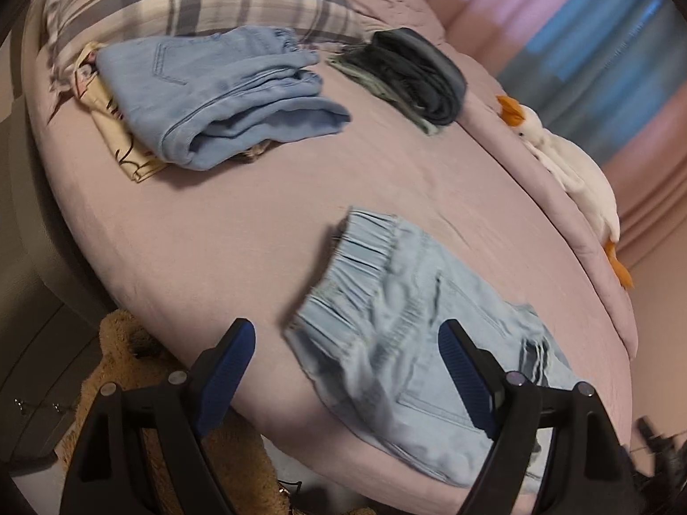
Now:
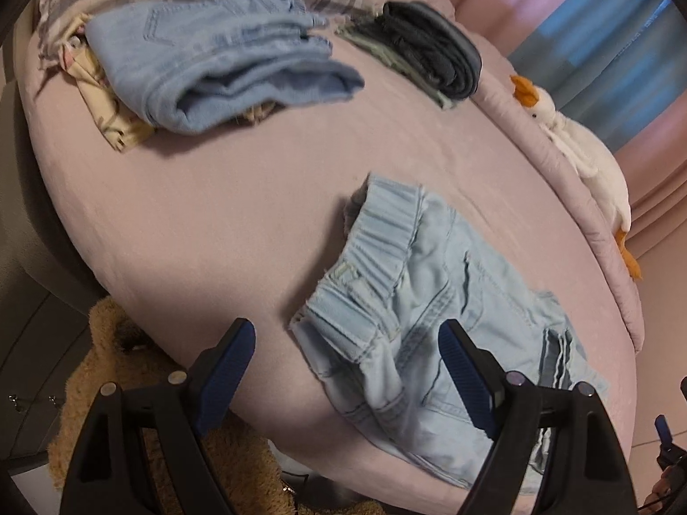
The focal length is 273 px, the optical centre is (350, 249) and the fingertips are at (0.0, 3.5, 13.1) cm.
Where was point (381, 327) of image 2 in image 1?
[358, 332]
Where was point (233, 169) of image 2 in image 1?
[236, 201]
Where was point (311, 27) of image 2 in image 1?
[303, 66]
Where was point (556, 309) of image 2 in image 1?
[534, 320]
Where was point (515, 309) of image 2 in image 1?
[487, 320]
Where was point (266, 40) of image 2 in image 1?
[262, 83]
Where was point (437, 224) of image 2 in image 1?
[408, 249]
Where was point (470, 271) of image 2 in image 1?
[441, 287]
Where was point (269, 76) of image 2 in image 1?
[266, 117]
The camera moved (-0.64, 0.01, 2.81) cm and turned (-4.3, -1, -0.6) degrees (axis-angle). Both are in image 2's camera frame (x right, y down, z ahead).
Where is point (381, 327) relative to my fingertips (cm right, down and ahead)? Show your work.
In image 1: (358, 332)
Lens distortion: small
Without the rotation = (358, 332) rotated by (4.3, 1, 0.6) degrees = (362, 310)
Parallax in x = 362 − 381 = -19 px
Pixels from centre = 362 − 350 = 12 px
Depth = (focal length × move right − pixels from centre × move ahead) ÷ parallax = (273 × (-0.64) − 12 × 2.81) ÷ (-19) = (-174.72 − 33.72) ÷ (-19) = -208.44 ÷ (-19) = 11.0 cm
Right of the camera = (x − centre x) × depth ÷ focal length = (381 − 350) × 11.0 ÷ 273 = 1.2 cm
Down from the camera = (y − centre y) × depth ÷ focal length = (327 − 249) × 11.0 ÷ 273 = 3.1 cm
Offset = (right, down, depth) − fingertips = (1.2, 3.1, 11.0) − (0.0, 3.5, 13.1) = (1.2, -0.4, -2.1) cm
If I closed now, would that point be between the fingertips? yes
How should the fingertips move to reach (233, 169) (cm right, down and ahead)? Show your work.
In image 1: (236, 201)
Lens distortion: too large to triangulate
Depth by eye ≈ 14.8 cm
Right of the camera ≈ -7.0 cm
Down from the camera ≈ -4.8 cm
Offset = (right, down, depth) − fingertips = (-7.0, -4.8, 14.8) − (0.0, 3.5, 13.1) = (-7.0, -8.3, 1.7) cm
If I closed now, would that point be between the fingertips? no
